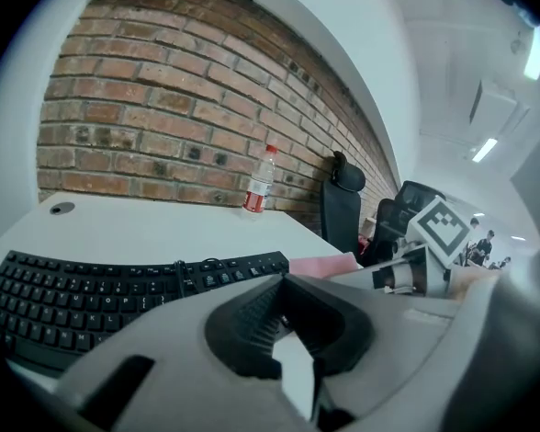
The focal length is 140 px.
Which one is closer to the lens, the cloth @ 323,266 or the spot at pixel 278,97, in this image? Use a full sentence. Of the two, the cloth @ 323,266 and the spot at pixel 278,97, the one nearest the camera is the cloth @ 323,266.
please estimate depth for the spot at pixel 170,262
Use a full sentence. In this image, the depth of the spot at pixel 170,262 is roughly 191 mm.
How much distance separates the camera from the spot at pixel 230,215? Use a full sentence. Looking through the camera, the spot at pixel 230,215 is about 421 mm away.
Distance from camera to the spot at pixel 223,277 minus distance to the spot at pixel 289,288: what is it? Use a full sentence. The distance from the camera to the spot at pixel 223,277 exceeds that to the spot at pixel 289,288 by 70 mm.
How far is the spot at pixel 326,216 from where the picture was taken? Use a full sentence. From where the picture was taken, the spot at pixel 326,216 is about 510 mm away.
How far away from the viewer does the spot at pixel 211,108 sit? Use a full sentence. Looking through the camera, the spot at pixel 211,108 is about 312 mm away.
